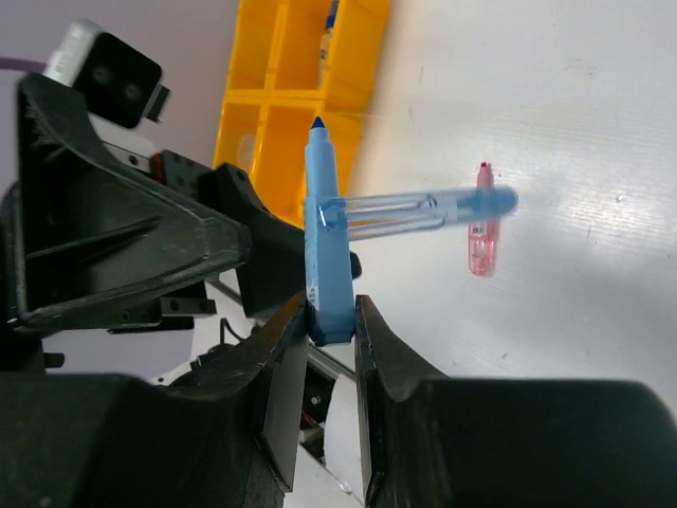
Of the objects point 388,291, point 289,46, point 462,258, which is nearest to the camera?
point 462,258

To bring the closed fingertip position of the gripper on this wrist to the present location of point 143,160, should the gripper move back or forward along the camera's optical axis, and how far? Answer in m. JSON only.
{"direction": "forward", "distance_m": 0.077}

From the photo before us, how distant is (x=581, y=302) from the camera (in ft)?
1.183

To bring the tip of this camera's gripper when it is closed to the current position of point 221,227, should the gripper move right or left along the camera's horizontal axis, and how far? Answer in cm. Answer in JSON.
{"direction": "left", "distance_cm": 3.4}

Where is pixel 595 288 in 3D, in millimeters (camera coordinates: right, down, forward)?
(212, 32, 354)

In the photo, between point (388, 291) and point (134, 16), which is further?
point (134, 16)

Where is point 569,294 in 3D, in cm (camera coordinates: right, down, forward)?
(19.8, 3.9, 36.7)

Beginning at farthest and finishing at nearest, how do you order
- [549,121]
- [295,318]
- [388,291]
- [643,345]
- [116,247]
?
[388,291]
[549,121]
[643,345]
[116,247]
[295,318]

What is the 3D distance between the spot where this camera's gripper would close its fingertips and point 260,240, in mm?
99

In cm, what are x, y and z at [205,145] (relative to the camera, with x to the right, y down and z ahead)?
(-25.9, -19.2, 75.4)

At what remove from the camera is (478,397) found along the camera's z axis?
33 millimetres

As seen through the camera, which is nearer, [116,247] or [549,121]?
[116,247]

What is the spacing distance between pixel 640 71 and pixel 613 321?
20.5 centimetres

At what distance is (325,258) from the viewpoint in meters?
0.132

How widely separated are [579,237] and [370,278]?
247 millimetres

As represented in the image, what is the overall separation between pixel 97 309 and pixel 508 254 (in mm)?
360

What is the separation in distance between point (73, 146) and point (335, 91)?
1.270 ft

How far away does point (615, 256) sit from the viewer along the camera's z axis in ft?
1.125

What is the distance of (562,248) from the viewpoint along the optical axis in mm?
373

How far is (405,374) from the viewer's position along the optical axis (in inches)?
3.10

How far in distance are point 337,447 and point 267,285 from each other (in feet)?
1.366

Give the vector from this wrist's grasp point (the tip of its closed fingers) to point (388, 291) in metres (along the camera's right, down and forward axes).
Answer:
(0.056, 0.031, 0.362)

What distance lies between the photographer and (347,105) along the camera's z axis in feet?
1.703

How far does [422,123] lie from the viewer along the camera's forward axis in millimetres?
480

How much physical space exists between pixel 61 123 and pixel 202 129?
2.066 feet

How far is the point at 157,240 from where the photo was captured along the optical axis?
0.139 m

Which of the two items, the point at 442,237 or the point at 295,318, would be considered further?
the point at 442,237
